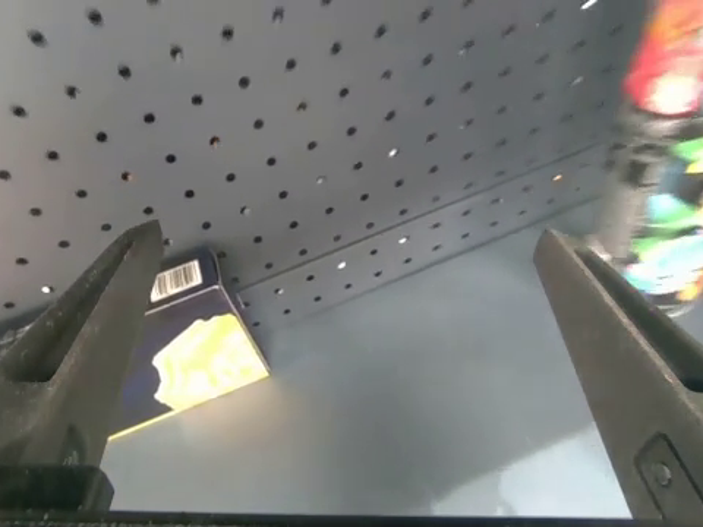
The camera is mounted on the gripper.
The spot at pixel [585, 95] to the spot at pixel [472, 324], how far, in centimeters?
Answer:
17.0
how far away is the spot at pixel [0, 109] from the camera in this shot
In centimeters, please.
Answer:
19.5
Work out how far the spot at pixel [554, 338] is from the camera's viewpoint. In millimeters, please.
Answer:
333
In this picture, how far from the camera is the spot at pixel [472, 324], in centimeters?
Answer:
34.8
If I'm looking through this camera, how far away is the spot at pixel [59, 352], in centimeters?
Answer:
8.1
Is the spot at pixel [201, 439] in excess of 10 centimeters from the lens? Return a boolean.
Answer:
True
